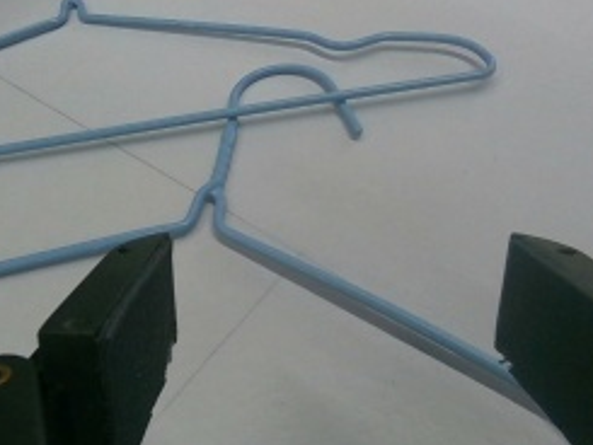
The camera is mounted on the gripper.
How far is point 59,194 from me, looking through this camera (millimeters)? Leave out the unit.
211

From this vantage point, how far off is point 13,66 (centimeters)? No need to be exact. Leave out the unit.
26

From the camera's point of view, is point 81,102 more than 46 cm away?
no

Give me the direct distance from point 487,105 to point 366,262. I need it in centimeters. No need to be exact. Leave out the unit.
10

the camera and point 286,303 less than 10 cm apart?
no

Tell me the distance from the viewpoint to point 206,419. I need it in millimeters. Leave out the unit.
155

